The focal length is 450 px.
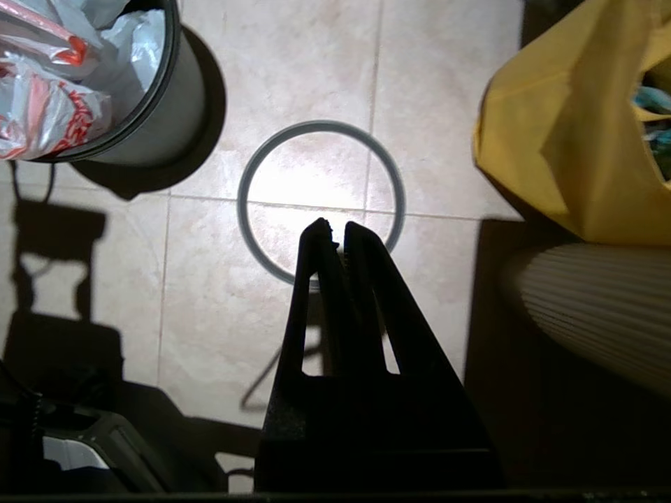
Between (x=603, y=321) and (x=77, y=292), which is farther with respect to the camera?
(x=77, y=292)

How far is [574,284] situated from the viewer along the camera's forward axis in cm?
53.8

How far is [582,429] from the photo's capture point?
73.3cm

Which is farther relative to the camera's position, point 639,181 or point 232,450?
point 232,450

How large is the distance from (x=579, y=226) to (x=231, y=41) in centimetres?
56.5

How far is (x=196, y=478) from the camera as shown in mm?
679

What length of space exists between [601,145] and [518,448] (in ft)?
1.60

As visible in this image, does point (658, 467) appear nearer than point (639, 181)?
No

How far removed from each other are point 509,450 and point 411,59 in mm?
629

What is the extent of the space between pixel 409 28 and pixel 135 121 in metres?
0.47

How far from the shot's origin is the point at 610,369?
1.748 ft

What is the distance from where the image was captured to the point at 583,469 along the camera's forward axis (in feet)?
2.41

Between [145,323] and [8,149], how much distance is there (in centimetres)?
38.6

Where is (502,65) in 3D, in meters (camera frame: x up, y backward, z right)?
(0.288, -0.715, 0.256)

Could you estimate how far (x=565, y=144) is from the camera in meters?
0.56

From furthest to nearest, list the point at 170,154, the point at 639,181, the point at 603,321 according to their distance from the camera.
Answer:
1. the point at 170,154
2. the point at 603,321
3. the point at 639,181

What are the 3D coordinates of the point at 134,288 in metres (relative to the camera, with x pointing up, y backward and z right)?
(-0.058, -0.688, -0.316)

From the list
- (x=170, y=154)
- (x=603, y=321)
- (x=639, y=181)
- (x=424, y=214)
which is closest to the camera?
(x=639, y=181)

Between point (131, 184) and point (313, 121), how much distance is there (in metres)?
0.30

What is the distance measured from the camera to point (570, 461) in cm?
73.2

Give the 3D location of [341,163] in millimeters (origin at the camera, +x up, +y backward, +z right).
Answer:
(136, -698, 7)

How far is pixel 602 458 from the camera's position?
73.6 cm

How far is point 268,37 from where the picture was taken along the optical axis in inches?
27.09
